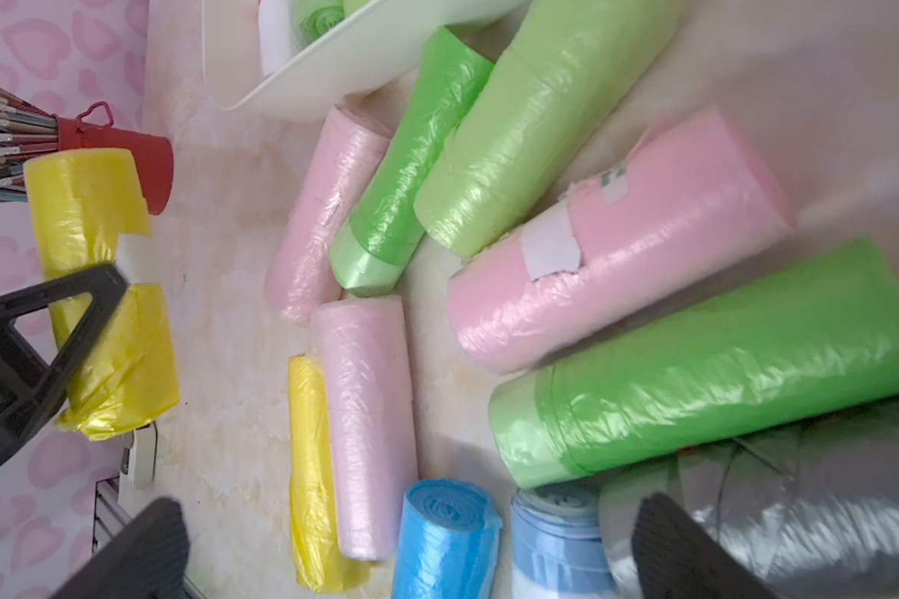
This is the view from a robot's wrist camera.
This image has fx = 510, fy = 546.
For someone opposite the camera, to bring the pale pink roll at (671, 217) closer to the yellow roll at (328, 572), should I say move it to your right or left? Right.
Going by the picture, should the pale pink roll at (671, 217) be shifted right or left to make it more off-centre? Right.
